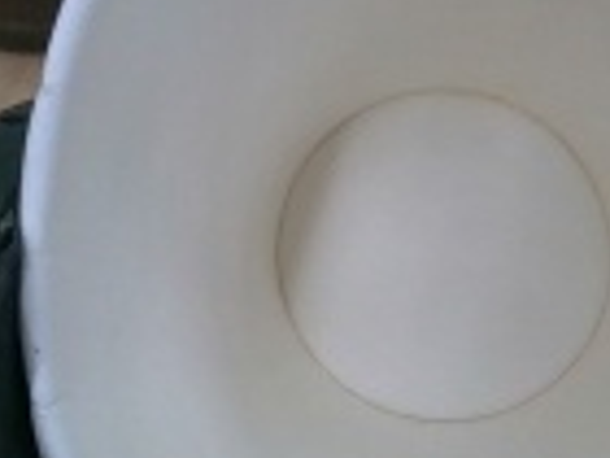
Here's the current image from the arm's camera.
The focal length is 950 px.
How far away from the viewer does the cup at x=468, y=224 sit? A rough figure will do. About 14 cm from the camera.
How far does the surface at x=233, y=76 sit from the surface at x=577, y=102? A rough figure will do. Somewhere around 5 cm.
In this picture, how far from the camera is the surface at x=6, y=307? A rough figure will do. I'd estimate 8 cm.
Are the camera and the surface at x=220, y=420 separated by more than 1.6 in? Yep.
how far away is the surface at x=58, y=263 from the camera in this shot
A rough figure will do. About 8 cm.
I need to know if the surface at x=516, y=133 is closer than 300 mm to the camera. Yep.
